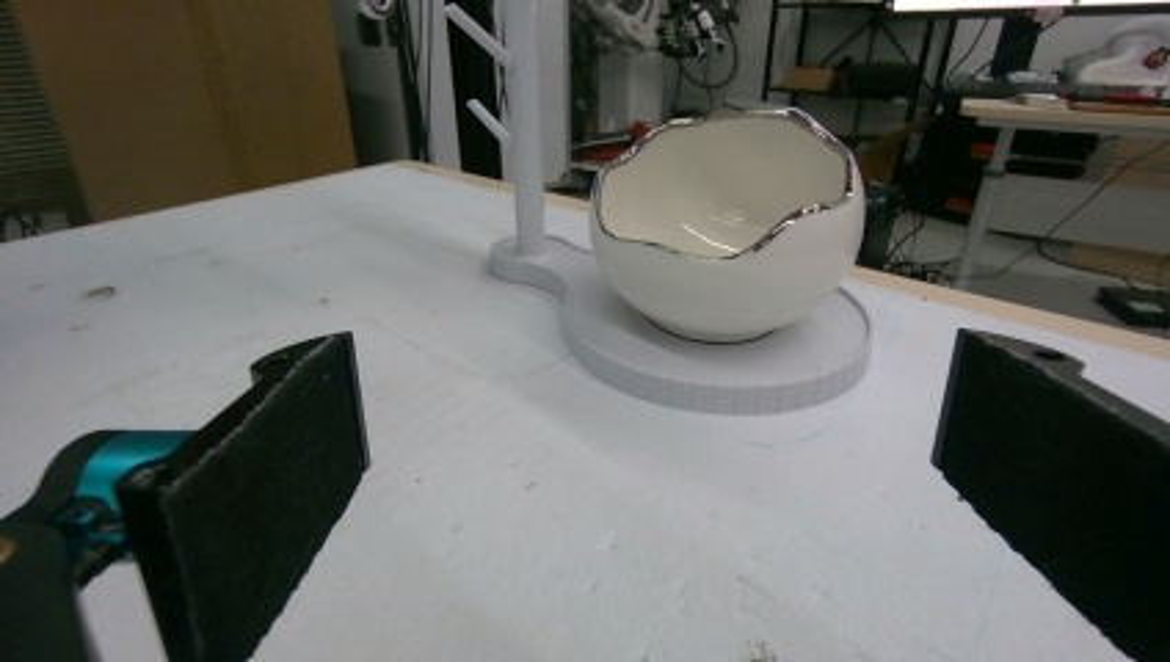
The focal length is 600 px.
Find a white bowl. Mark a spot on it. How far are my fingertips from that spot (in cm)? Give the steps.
Where the fingertips would meet: pixel (631, 365), depth ≈ 11.2 cm
White bowl: pixel (729, 199), depth ≈ 34.4 cm
Ahead = object depth - fingertip depth = 34.4 - 11.2 = 23.2 cm
Right of the fingertips ≈ 7.5 cm
Down from the fingertips ≈ -8.1 cm
Total distance = sqrt(ahead^2 + right^2 + down^2) = sqrt(23.2^2 + 7.5^2 + (-8.1)^2) = 25.7 cm
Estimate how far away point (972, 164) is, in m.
2.312
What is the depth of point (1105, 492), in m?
0.065
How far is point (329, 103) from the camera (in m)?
1.997
